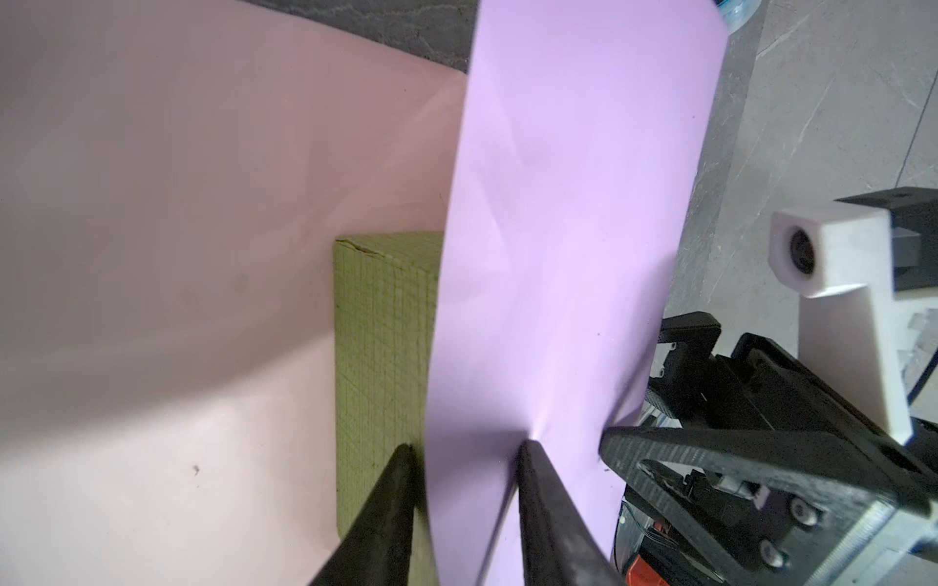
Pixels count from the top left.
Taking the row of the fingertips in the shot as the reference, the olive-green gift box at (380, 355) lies above it.
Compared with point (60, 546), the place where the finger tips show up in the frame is higher.
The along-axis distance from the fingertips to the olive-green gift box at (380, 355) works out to 19 mm.
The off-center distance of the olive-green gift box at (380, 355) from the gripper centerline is 26 mm left.
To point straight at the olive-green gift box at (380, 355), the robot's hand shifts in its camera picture up.
